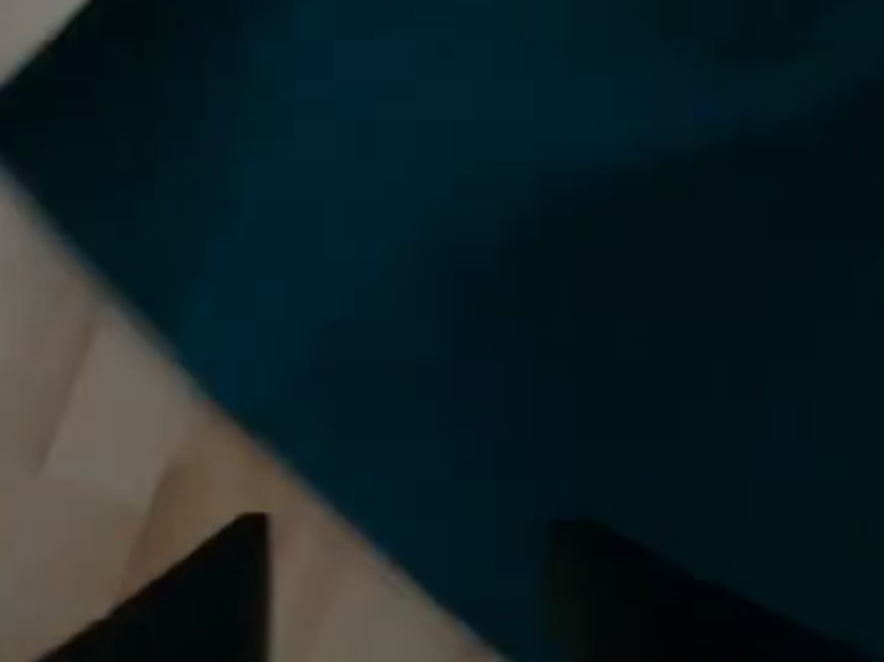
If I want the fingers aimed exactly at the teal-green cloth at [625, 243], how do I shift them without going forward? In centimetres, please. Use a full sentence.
For the TCP to aim directly at the teal-green cloth, the required in-plane correction is 3.6 cm right and 3.7 cm up.
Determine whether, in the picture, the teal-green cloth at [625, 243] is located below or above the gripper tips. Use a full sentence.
The teal-green cloth at [625, 243] appears above the gripper tips in the picture.
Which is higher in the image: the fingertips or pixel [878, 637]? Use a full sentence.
The fingertips are higher in the image.
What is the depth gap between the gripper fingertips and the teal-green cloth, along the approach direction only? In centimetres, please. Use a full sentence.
In the pointing direction, the distance still to close between the jaws and the teal-green cloth is 3.6 cm.
